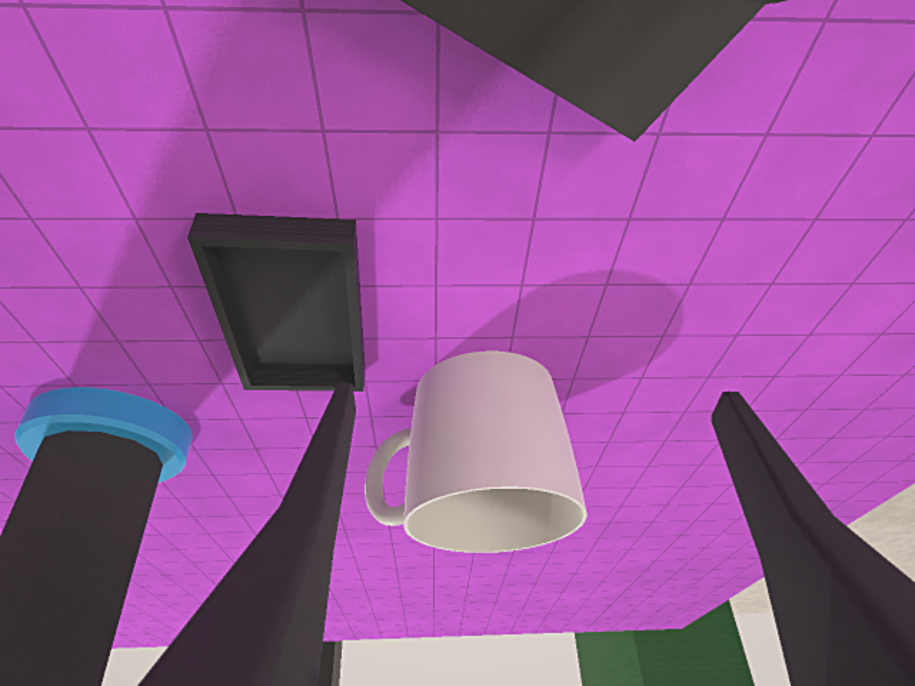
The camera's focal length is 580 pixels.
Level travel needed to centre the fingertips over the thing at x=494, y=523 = 176 mm
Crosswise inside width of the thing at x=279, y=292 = 53 mm
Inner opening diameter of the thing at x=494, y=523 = 88 mm
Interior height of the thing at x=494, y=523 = 76 mm
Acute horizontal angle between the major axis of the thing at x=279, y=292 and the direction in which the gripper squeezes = 86°
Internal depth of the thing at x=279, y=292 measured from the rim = 10 mm
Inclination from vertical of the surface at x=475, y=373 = 6°
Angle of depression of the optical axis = 37°
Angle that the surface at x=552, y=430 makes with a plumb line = 5°
